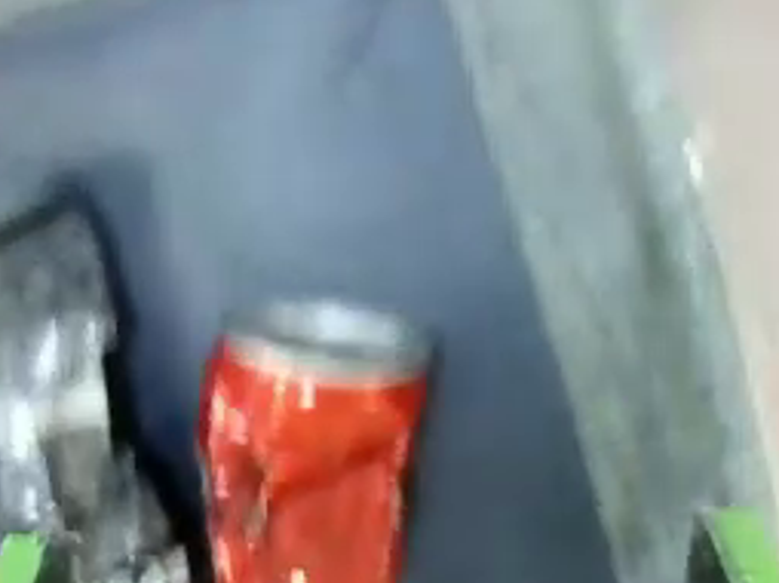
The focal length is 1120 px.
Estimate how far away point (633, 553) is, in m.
0.289
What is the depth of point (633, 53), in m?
0.194
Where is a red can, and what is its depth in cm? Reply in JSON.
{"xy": [317, 388], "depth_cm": 26.3}
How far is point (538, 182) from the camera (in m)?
0.272
